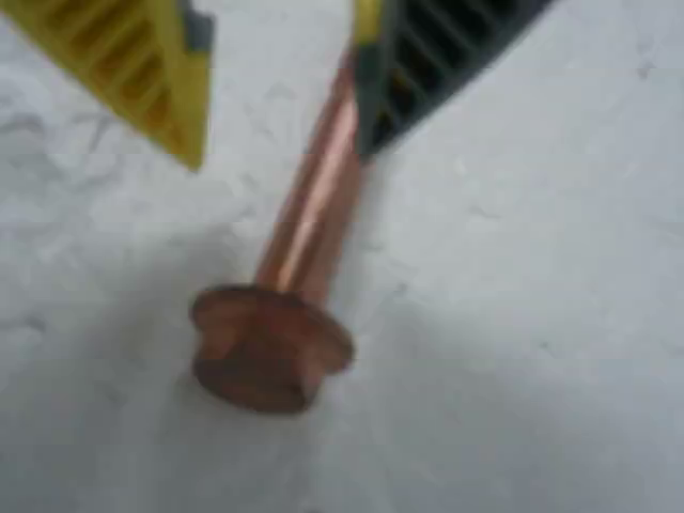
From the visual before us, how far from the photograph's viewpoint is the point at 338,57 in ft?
0.480

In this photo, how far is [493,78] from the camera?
138mm

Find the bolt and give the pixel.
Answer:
[290,290]
